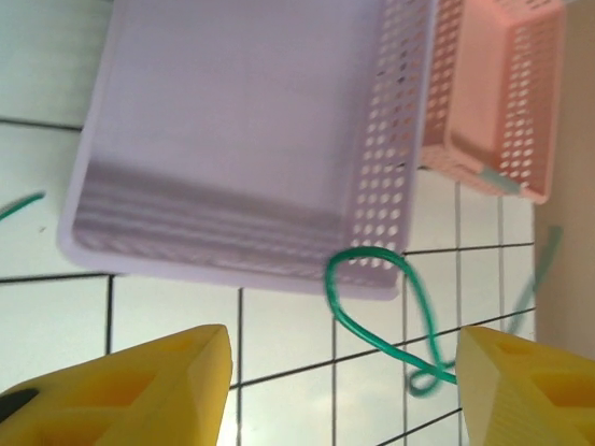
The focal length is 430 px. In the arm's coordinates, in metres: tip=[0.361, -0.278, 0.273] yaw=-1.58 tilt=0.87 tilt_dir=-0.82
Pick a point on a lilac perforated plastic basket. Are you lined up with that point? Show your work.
Lilac perforated plastic basket: at (252, 133)
Going straight down, the gripper lands at: (129, 276)
Offset right in the image ≈ 0.113 m
Offset up in the image ≈ 0.108 m
Image right, in the arm's axes = (cos(yaw), sin(yaw)) = (cos(-1.58), sin(-1.58)) = (-0.009, -1.000)
Image up, in the arm's axes = (-sin(yaw), cos(yaw)) = (1.000, -0.009)
Move = offset right × image right + offset up × image up = 0.113 × (-0.009, -1.000) + 0.108 × (1.000, -0.009) = (0.107, -0.114) m
Goal = tip + move = (0.361, -0.278) + (0.107, -0.114) = (0.468, -0.392) m
Distance to move = √(0.107² + (-0.114)²) = 0.156 m
Lined up (within 0.02 m)? 0.156 ≥ 0.02, so no
